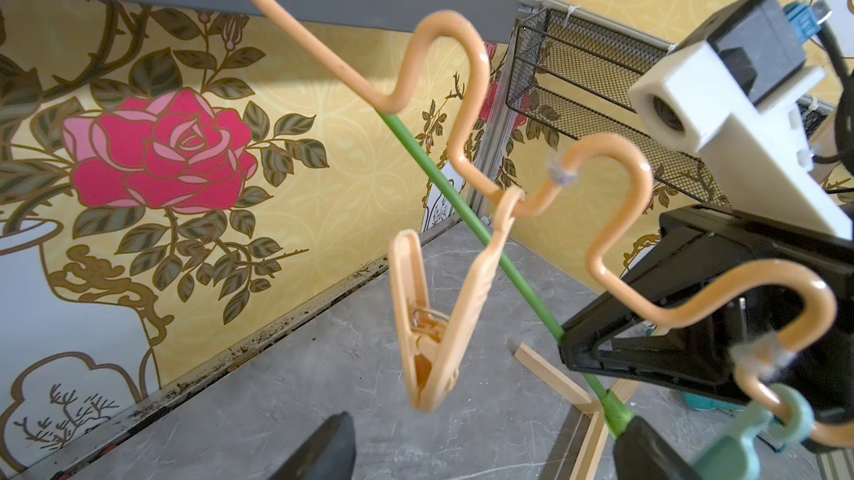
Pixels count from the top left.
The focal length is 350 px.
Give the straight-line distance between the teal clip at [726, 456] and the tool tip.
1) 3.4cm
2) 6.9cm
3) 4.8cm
2
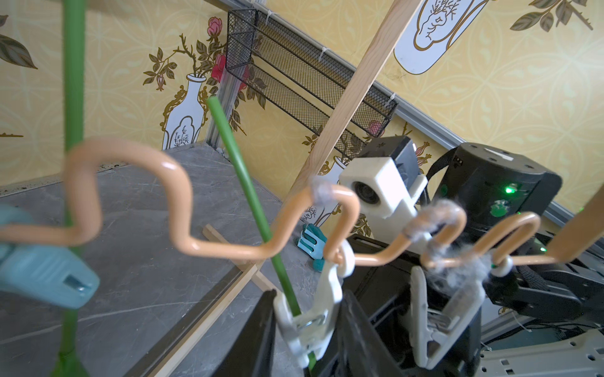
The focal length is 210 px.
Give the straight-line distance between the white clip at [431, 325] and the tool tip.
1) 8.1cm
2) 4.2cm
1
